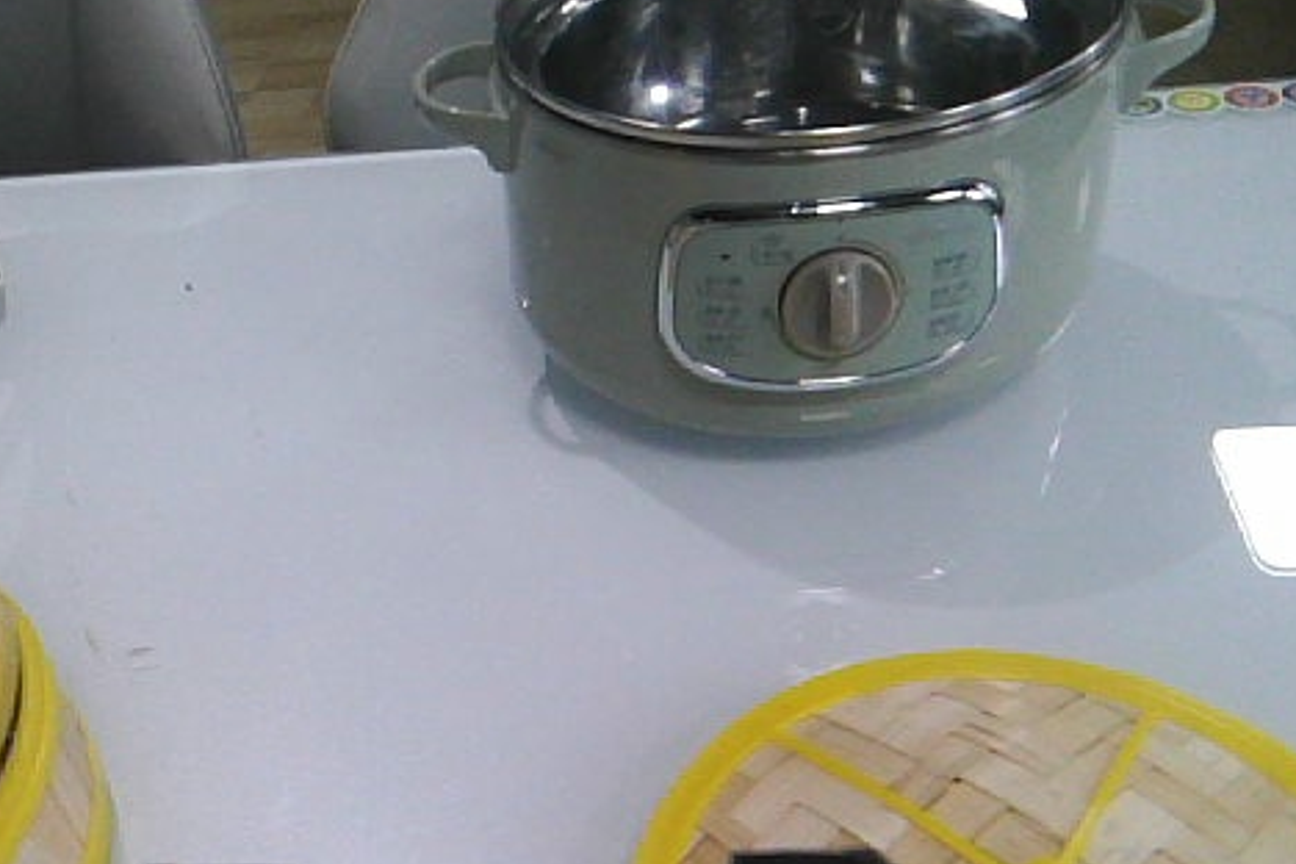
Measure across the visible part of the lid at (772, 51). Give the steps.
True size: about 22.1 cm
Endpoints: (502, 51), (1111, 51)
Size in pixels = 1111 - 502 = 609 px
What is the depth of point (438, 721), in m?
0.483
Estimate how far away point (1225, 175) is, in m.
0.672
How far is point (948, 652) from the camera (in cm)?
45.2
